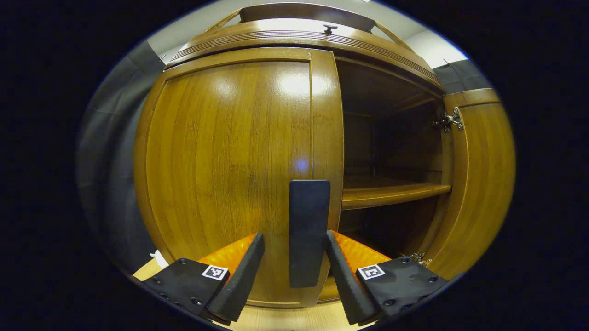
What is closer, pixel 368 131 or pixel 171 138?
pixel 171 138

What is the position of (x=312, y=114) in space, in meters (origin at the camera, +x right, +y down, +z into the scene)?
(0.019, -0.060, 0.136)

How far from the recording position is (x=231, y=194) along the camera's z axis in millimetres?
137

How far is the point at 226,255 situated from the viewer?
0.090 metres

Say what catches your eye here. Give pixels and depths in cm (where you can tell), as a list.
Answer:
- dark handle (309, 232): 12.7 cm
- shoe cabinet (294, 39)

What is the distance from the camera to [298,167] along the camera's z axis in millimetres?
139

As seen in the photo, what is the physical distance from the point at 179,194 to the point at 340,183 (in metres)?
0.183

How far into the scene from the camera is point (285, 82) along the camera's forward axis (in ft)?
0.434

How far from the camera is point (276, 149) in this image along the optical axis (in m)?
0.137

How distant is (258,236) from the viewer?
0.430 feet

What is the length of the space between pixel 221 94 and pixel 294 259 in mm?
216

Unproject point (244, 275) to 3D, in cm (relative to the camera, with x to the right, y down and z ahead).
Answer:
(-3.3, 8.0, 6.8)

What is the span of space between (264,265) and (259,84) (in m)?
0.237

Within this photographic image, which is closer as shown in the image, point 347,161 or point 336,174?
point 336,174

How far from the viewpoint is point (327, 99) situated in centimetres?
13.5

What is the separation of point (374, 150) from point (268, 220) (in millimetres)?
412

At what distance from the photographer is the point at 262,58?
12.4 cm
